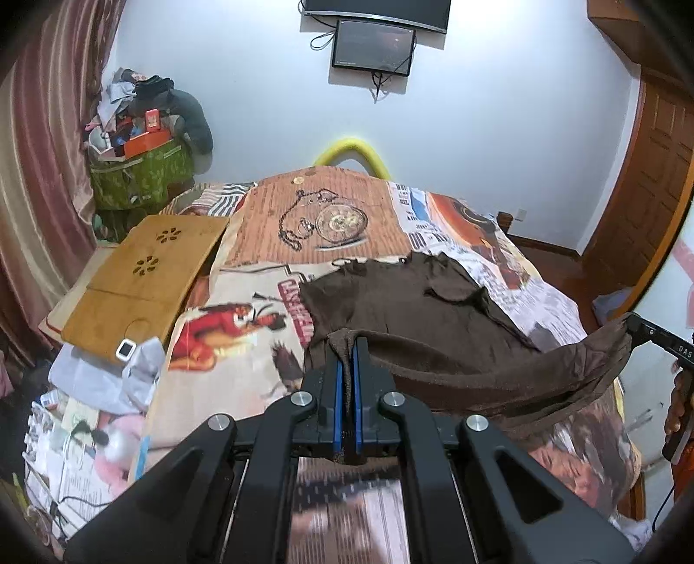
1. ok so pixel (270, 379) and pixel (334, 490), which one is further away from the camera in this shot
pixel (270, 379)
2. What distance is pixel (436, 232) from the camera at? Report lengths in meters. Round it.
0.61 m
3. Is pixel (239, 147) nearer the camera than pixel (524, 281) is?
no
